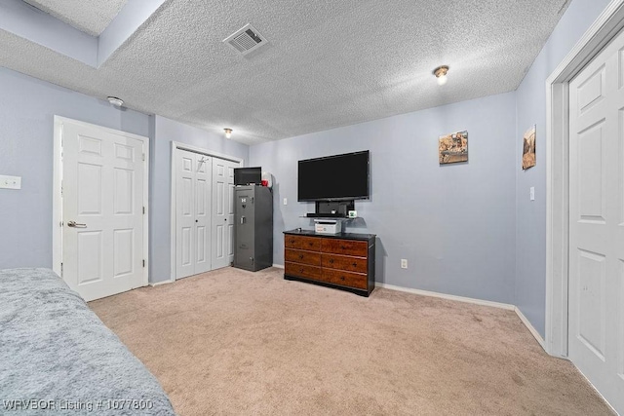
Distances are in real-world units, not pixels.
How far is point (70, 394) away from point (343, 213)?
127 inches

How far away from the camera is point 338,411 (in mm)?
1254

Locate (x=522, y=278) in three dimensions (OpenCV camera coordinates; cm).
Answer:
(207, 69, 228)

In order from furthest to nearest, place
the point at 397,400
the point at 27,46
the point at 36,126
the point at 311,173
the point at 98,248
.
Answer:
the point at 311,173, the point at 98,248, the point at 36,126, the point at 27,46, the point at 397,400

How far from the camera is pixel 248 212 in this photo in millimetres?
4020

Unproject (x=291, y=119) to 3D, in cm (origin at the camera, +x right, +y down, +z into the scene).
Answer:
(-30, -128, 335)

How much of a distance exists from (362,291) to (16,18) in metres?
3.91

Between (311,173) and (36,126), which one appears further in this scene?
(311,173)

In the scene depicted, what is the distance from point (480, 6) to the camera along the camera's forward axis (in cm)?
149

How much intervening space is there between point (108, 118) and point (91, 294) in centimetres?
212

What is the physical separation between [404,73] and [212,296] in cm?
323

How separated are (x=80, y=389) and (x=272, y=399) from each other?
3.67 feet

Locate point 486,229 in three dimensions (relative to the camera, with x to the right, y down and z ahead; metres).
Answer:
(1.98, 0.24, 2.63)

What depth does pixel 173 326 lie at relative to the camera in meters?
2.12

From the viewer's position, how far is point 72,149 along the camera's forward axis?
2545 mm

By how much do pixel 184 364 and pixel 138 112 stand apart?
10.5 feet

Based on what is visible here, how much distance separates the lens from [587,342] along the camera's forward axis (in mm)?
1480

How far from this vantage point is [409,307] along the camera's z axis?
256 cm

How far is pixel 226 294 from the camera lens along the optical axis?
9.51ft

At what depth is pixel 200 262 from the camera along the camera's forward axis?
3.79 m

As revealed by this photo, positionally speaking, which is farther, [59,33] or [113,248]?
[113,248]

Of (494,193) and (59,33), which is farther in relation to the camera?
(494,193)

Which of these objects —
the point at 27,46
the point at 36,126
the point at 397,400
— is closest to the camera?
the point at 397,400
